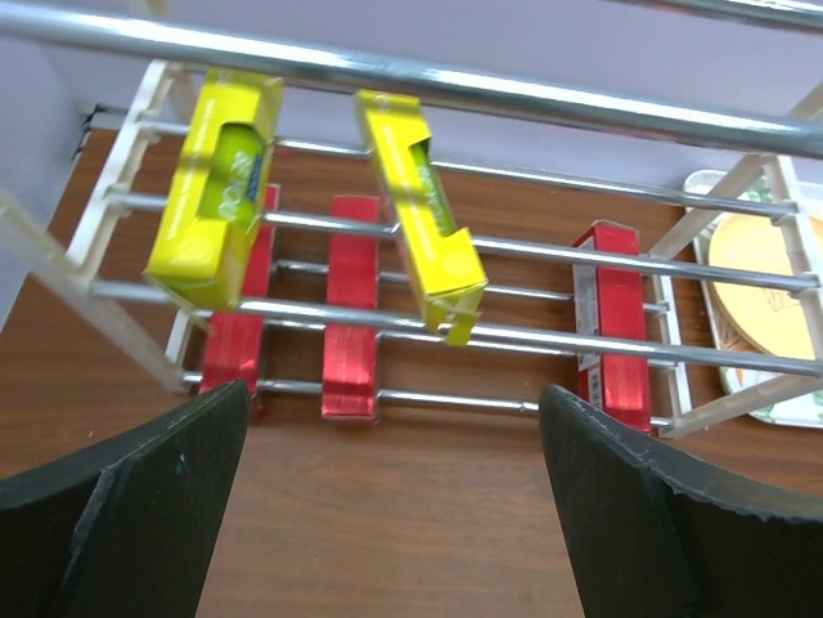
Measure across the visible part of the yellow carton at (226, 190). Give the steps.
Physical size ≈ 4.8 cm
Opposite edges: (174, 176), (262, 200)
Apparent size = √((262 − 174)² + (200 − 176)²) = 91 px
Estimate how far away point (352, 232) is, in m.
0.297
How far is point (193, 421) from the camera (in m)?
0.111
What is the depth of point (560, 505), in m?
0.128
